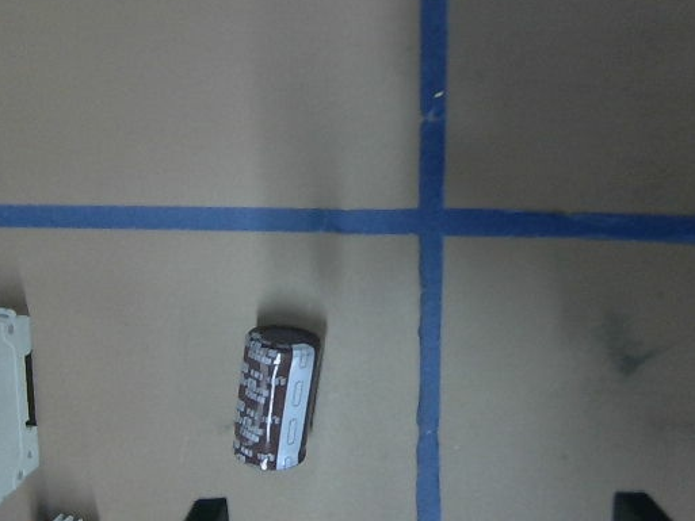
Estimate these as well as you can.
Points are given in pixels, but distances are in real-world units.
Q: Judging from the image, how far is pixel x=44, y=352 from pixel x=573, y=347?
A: around 9.0 inches
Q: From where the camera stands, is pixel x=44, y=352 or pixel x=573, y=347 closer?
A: pixel x=573, y=347
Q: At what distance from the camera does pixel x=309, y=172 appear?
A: around 9.9 inches
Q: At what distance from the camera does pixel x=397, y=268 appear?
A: around 9.9 inches
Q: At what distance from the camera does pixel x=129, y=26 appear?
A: around 9.9 inches
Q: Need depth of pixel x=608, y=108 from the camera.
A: around 9.0 inches
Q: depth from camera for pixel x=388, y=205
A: around 9.8 inches
